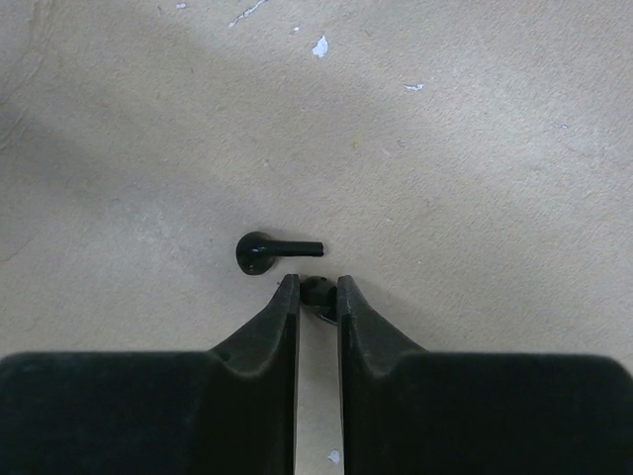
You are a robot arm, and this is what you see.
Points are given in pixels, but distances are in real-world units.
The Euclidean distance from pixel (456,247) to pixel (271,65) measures 4 inches.
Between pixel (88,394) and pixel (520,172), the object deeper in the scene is pixel (520,172).
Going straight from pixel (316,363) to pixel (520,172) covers 4 inches.
